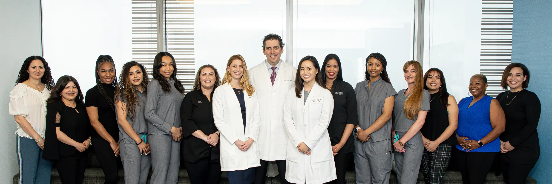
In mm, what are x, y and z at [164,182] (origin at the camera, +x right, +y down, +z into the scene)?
(-1055, 853, 2729)

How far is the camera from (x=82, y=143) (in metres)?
2.87

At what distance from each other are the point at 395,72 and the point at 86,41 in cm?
430

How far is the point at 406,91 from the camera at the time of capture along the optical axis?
2.91 metres

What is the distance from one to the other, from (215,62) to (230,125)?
168 centimetres

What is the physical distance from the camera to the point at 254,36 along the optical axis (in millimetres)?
4043

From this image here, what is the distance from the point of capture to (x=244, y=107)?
2660mm

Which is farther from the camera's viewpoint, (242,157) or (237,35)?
(237,35)

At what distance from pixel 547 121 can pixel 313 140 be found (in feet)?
9.59

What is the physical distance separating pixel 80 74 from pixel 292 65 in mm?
2947

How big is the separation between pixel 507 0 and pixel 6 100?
20.9ft

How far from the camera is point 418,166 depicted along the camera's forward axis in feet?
8.99

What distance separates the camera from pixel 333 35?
13.3 feet

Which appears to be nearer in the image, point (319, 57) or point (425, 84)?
point (425, 84)

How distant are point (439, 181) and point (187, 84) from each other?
3278 millimetres

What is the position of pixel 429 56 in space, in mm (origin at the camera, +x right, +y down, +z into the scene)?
(2128, -496, 4016)

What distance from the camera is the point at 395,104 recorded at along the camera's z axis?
9.51 feet

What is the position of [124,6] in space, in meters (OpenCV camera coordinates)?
(-2.08, -1.18, 3.98)

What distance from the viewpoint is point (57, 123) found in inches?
110

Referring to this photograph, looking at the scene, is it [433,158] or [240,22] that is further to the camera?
[240,22]

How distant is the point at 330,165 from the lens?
2537mm
